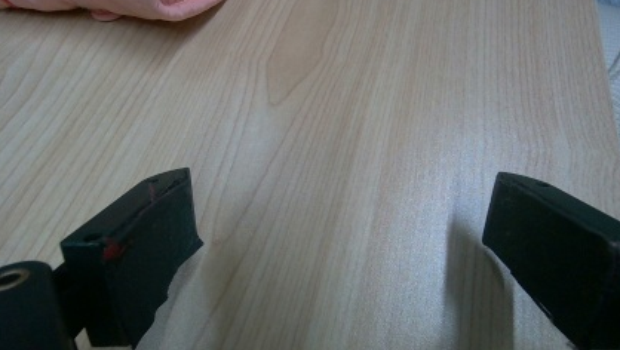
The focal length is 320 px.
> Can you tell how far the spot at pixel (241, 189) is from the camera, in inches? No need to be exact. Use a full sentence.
From where the picture was taken, the spot at pixel (241, 189) is about 4 inches away.
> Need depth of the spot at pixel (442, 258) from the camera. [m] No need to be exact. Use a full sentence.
From where the picture was taken, the spot at pixel (442, 258) is about 0.10 metres away.
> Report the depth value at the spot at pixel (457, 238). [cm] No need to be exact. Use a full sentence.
From the lens, the spot at pixel (457, 238) is about 10 centimetres away.
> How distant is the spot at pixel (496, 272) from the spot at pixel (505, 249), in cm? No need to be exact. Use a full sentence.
In the real scene, the spot at pixel (505, 249) and the spot at pixel (496, 272) are separated by 2 centimetres, point to point.
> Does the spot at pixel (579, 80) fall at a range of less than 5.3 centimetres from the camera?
no
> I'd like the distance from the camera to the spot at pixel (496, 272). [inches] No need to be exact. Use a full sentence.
The spot at pixel (496, 272) appears at a camera distance of 4 inches.
